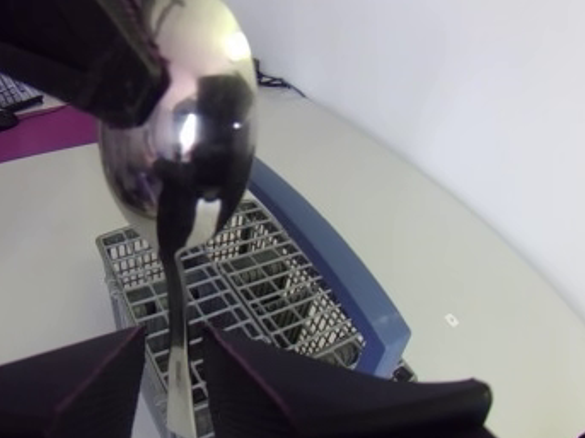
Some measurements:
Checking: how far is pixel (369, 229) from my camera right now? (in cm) Pixel (369, 229) sits about 57.1cm away.
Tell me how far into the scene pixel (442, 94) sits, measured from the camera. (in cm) Roughly 69.5cm from the viewpoint.
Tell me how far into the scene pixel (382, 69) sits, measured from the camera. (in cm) That's 79.7cm.
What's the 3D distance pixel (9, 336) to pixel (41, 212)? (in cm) roughly 22.3cm
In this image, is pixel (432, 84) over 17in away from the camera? yep
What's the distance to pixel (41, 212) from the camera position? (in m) Estimated at 0.461m.
